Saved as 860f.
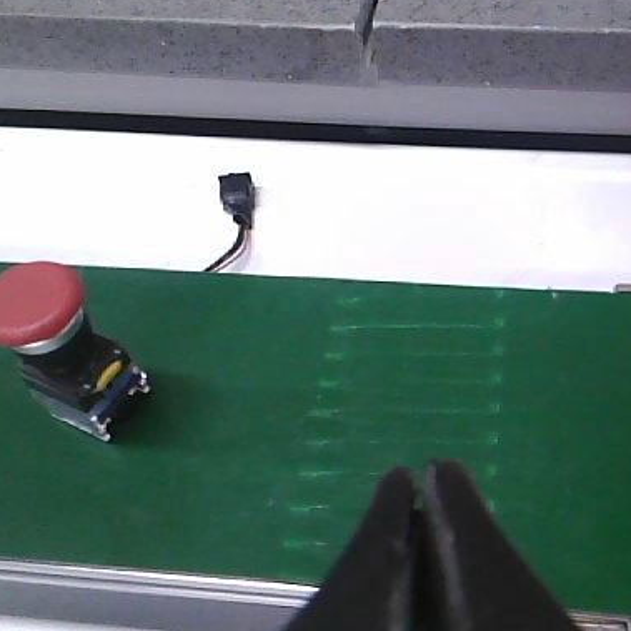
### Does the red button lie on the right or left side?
left

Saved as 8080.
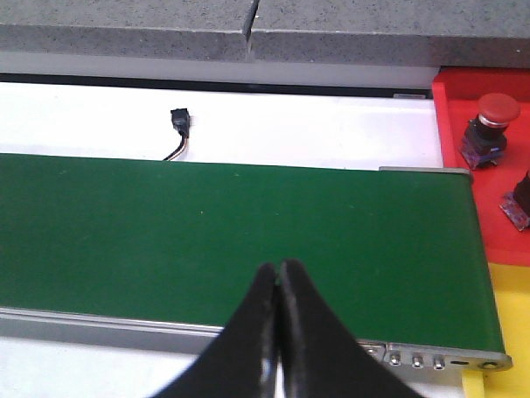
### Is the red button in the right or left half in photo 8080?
right

